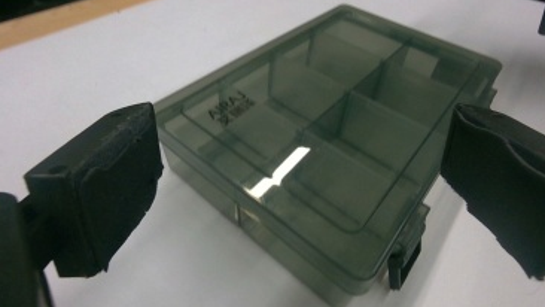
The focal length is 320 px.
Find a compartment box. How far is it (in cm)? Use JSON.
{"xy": [303, 136], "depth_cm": 16.4}
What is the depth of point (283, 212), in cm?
12.9
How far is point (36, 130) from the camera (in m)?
0.212
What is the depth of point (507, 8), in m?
0.422
